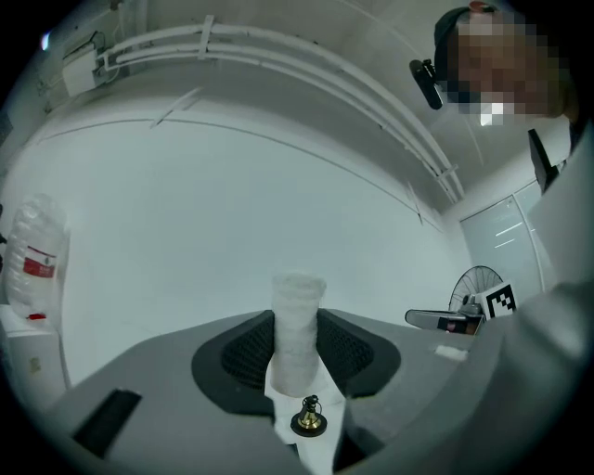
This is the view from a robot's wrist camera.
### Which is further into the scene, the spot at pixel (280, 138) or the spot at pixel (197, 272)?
spot at pixel (280, 138)

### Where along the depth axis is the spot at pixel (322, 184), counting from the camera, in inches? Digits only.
32.7

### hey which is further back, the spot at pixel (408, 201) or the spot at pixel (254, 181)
spot at pixel (408, 201)

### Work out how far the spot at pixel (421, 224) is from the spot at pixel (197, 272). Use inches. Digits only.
75.3

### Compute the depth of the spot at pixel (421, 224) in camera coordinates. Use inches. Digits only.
48.3

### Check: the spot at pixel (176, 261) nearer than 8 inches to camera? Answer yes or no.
No.

